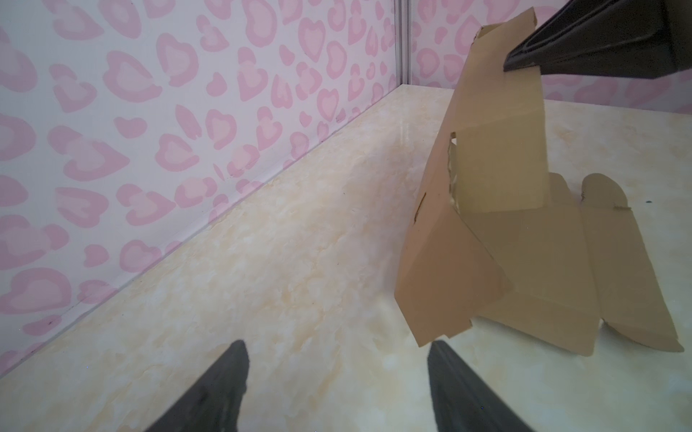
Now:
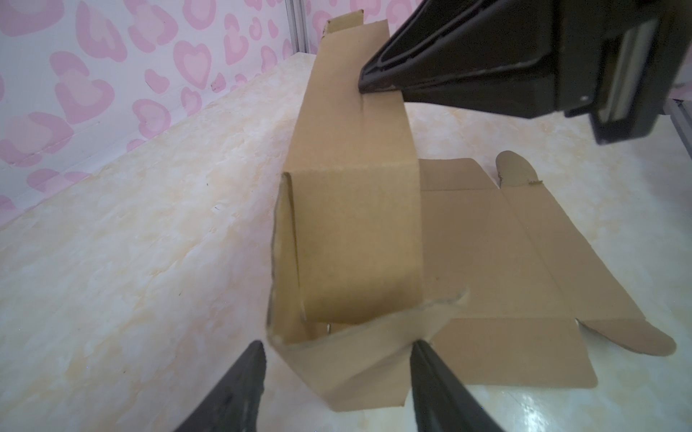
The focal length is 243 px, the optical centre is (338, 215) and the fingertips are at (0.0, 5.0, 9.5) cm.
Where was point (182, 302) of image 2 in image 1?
[340, 269]
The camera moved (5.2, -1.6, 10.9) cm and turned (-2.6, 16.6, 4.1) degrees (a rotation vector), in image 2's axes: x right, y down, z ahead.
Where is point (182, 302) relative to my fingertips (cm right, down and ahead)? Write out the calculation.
Match in image 1: (340, 269)
Lens distortion: small
Without the rotation = (340, 269) rotated by (2.6, -16.6, -4.1) degrees = (272, 262)
Disparity in x = 272 - 182 = 90 px
Pixels from centre = 272 - 338 = -66 px
Depth = (focal length * move right - pixels from centre * move ahead) / disparity = (243 * 5.2 - (-66) * 10.9) / 90 = (1263.6 - (-719.4)) / 90 = 1983 / 90 = 22.0 cm
Right of the camera ~ -14.1 cm
Down from the camera ~ 7.4 cm
From the fingertips = (right, down, depth) - fingertips = (-14.1, 7.4, 22.0) - (0.0, 5.0, 9.5) = (-14.1, 2.4, 12.5) cm
Is that point where the fingertips would close? no
